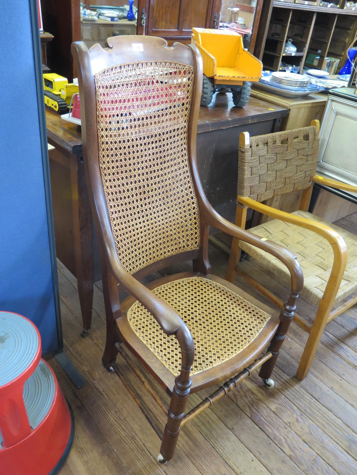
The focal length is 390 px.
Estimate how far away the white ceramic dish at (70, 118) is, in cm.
139.0
